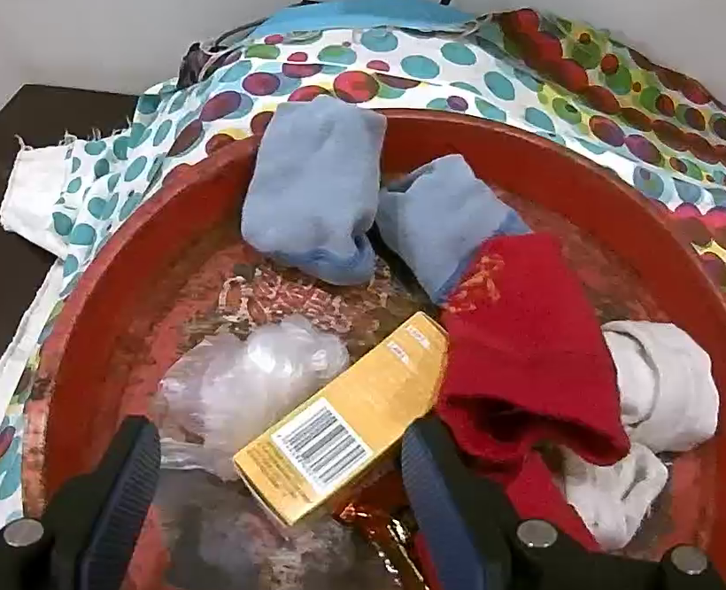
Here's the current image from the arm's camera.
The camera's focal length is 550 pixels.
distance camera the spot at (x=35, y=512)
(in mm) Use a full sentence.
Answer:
From where the picture was taken, the spot at (x=35, y=512) is about 153 millimetres away.
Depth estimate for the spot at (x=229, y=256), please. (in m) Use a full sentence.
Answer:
From the viewpoint of this photo, the spot at (x=229, y=256) is 0.262 metres away.
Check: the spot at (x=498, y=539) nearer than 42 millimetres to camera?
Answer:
Nope.
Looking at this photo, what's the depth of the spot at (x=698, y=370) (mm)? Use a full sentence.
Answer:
In camera coordinates, the spot at (x=698, y=370) has a depth of 209 millimetres.
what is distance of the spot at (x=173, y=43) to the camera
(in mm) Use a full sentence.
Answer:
The estimated depth of the spot at (x=173, y=43) from the camera is 472 millimetres.
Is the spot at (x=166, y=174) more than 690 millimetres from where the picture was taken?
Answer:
Nope.
